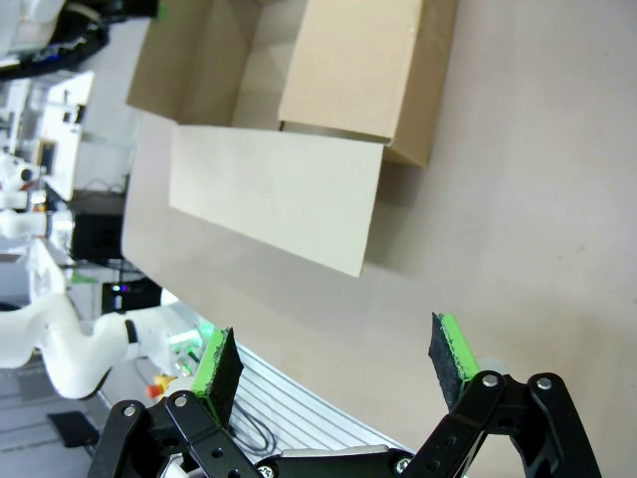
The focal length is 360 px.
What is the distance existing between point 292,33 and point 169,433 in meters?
0.552

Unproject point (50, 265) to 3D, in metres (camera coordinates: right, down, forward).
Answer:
(-1.465, 0.105, 1.589)

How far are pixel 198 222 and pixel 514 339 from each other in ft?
1.747

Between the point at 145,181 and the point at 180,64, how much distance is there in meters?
0.373

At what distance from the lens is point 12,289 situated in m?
3.764

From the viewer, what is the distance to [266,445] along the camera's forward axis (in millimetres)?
743

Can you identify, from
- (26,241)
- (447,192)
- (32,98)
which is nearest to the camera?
(447,192)

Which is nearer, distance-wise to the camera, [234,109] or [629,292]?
[629,292]

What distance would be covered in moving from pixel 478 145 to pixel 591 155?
0.124 meters

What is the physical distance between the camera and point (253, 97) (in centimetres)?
53.7

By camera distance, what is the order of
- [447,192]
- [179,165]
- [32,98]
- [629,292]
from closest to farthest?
[629,292] < [447,192] < [179,165] < [32,98]

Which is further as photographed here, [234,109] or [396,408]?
[234,109]

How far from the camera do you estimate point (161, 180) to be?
0.707m

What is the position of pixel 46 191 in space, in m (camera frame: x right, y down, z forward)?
(-1.749, -0.349, 1.837)

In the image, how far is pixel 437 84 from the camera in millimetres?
350

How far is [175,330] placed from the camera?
2.638 ft

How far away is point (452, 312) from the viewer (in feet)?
1.213

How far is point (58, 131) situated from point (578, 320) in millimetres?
2210

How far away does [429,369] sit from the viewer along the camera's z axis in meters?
0.383

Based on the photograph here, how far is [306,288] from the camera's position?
0.486 meters

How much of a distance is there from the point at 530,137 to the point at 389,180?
0.169m

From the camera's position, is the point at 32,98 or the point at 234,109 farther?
the point at 32,98

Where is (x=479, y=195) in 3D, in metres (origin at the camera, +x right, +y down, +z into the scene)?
(0.167, -0.053, 0.350)
